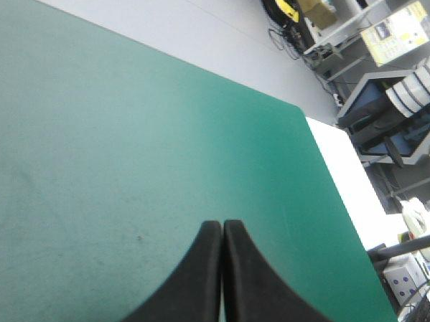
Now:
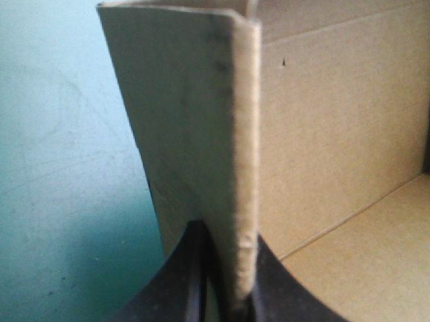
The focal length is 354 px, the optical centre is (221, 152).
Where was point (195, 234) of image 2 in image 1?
on the gripper
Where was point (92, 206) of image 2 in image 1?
[54, 305]
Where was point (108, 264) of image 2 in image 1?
out of view
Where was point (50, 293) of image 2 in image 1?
out of view
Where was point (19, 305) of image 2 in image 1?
out of view
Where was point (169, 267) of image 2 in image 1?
on the gripper
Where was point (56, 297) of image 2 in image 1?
out of view
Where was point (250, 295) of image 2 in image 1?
on the gripper
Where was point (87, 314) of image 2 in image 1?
out of view
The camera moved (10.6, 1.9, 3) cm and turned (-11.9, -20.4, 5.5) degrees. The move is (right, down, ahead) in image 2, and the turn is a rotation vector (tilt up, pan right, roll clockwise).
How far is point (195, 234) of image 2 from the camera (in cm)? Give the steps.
Match in image 1: it moves with the camera, so can't triangulate
Depth ≈ 10.3 cm
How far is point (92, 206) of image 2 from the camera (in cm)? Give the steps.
Match in image 1: (54, 305)
Lens distortion: small
Corrected for the turn = (54, 305) rotated by (11.9, 20.4, -5.5) degrees = (206, 222)
Shift in x = 206 - 92 = 114 px
Pixels from centre = 206 - 221 = -15 px
Depth = (focal length · move right - pixels from centre · move ahead) / shift = (354 · 10.6 - (-15) · 3) / 114 = (3752.4 - (-45)) / 114 = 3797.4 / 114 = 33.3 cm
